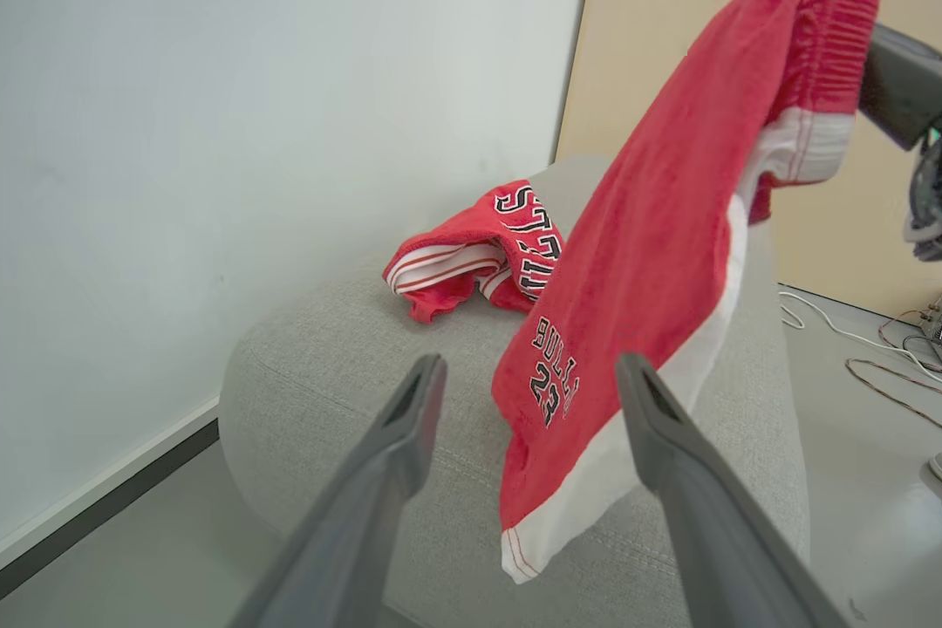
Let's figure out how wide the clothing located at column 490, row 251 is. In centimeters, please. About 9.9 cm.
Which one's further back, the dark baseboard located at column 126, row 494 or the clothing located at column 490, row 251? The dark baseboard is farther.
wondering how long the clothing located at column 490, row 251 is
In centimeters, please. I'd put the clothing located at column 490, row 251 at 16.1 cm.
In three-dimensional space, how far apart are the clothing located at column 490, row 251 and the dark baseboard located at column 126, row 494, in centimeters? That's roughly 60.6 cm.
